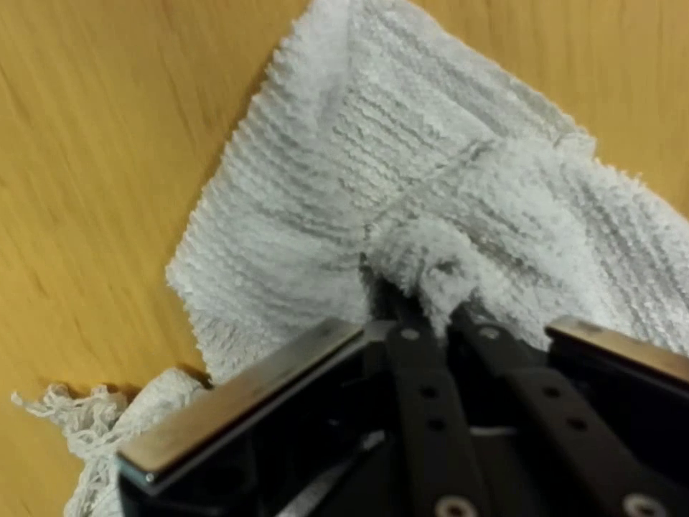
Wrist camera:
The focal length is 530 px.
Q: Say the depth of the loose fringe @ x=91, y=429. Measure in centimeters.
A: 20.0 cm
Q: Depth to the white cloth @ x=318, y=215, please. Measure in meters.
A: 0.157 m
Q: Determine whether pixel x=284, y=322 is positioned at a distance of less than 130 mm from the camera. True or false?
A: False
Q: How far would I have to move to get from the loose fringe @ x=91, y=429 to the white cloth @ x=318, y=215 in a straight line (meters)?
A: 0.126 m
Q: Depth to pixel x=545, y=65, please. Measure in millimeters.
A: 159 mm
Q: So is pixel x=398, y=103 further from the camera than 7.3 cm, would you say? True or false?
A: True
